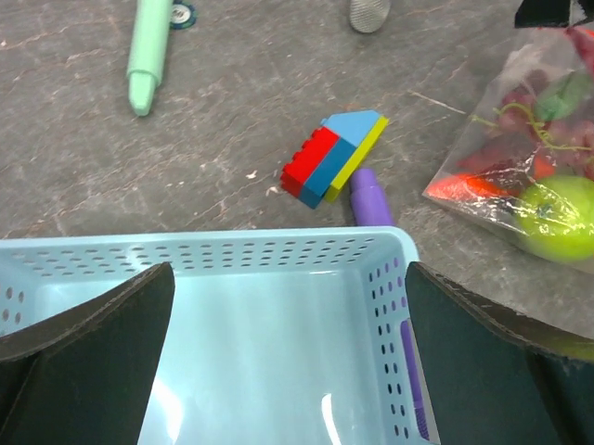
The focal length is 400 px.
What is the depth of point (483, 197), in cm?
35.8
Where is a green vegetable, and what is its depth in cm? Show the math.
Pixel: (574, 88)
Endpoints: (552, 83), (574, 110)
Span in pixels = √((574 − 552)² + (110 − 83)²) = 35 px
Physical span ≈ 3.2 cm
Distance = focal length × physical span / span in pixels = 400 × 3.2 / 35 = 36.6 cm
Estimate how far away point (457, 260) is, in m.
0.382
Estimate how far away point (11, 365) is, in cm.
6.4
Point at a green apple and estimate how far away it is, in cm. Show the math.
Pixel: (565, 213)
Endpoints: (551, 176), (581, 259)
Span in pixels = √((581 − 551)² + (259 − 176)²) = 88 px
Physical span ≈ 7.7 cm
Distance = focal length × physical span / span in pixels = 400 × 7.7 / 88 = 35.0 cm
